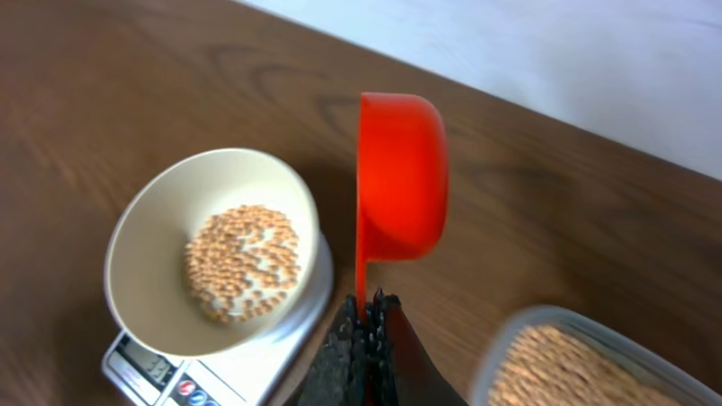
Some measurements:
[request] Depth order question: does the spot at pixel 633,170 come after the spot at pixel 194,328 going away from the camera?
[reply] Yes
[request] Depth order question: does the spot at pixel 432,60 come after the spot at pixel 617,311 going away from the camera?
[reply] Yes
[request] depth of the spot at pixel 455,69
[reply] 43.3cm
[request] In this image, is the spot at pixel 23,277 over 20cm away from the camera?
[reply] Yes
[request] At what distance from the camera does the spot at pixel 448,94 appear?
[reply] 44.1cm
